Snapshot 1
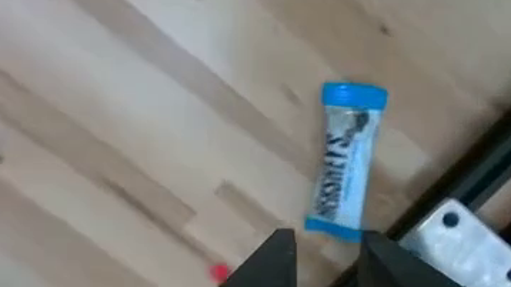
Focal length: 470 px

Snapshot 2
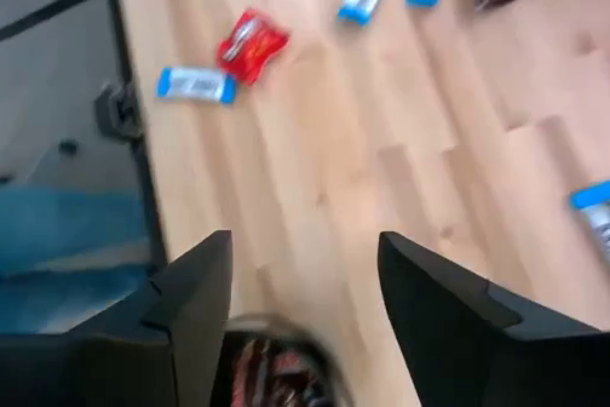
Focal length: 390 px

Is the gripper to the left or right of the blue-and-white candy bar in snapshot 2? right
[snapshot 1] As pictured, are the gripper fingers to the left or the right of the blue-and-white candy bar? left
